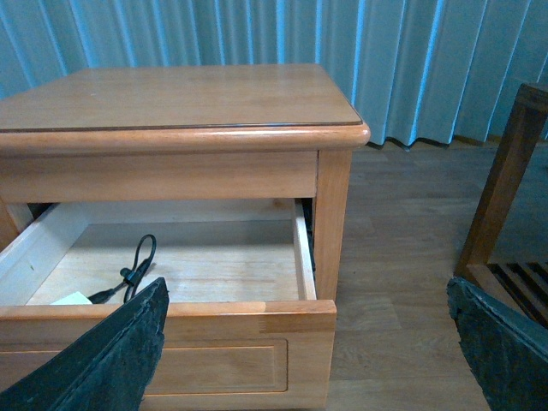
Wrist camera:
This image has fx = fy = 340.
(1) Camera view: the drawer at pixel (250,333) left or right of the gripper?
Solution: left
(2) Please estimate how far the drawer at pixel (250,333) lies ahead of the gripper tips along its pointing axis. Measure in mm.
Solution: 115 millimetres
(3) Does pointing the jaws straight at the drawer at pixel (250,333) require an upward or a downward shift in the gripper camera image?
Solution: down
